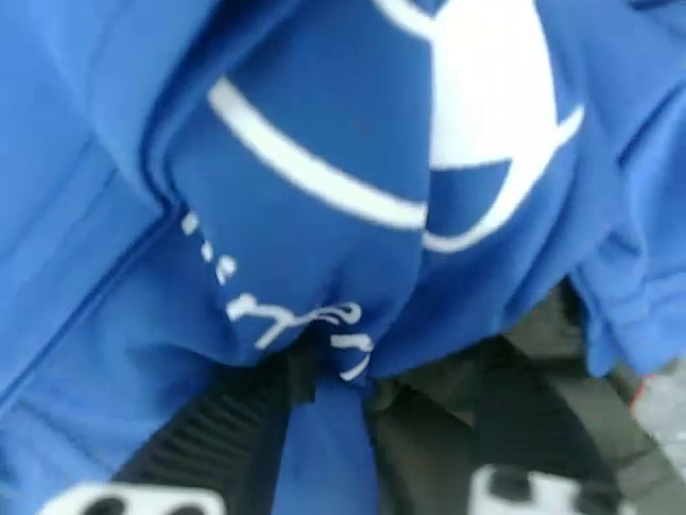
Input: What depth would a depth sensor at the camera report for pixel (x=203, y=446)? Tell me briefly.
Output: I'd say 0.087 m.
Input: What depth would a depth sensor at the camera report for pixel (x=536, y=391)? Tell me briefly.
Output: I'd say 0.100 m.
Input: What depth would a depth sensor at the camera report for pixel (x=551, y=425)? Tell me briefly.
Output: I'd say 0.090 m.
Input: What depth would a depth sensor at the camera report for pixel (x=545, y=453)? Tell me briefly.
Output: I'd say 0.084 m.
